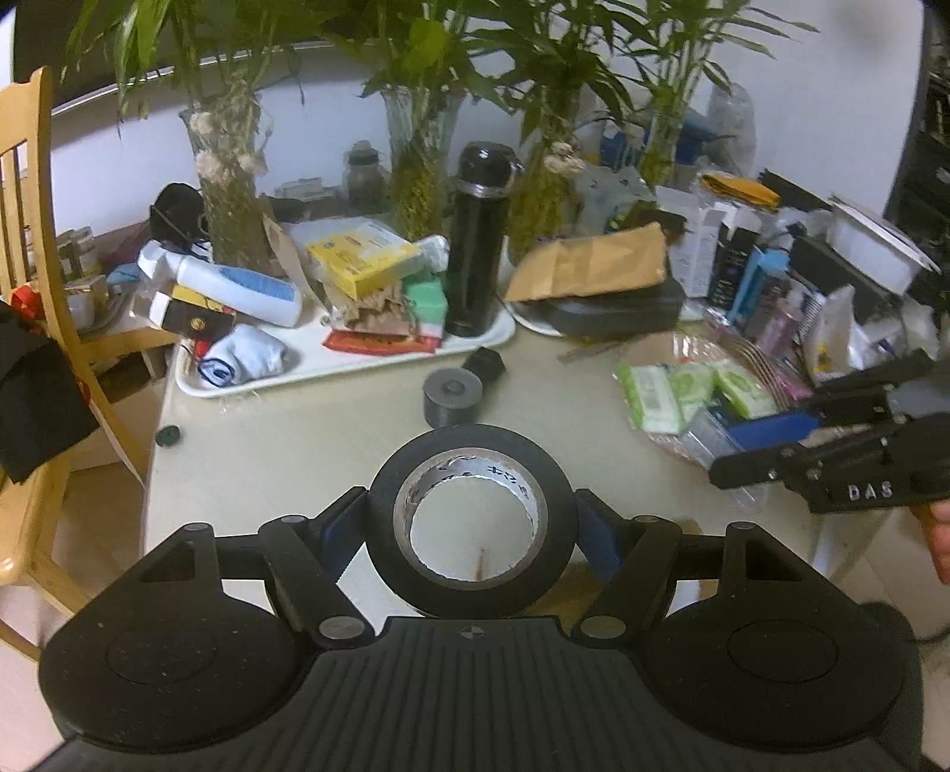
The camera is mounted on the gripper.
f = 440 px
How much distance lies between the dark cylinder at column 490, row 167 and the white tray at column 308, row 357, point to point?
roughly 29.8 centimetres

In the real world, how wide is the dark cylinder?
roughly 5.8 centimetres

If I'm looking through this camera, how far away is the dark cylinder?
roughly 41.2 centimetres

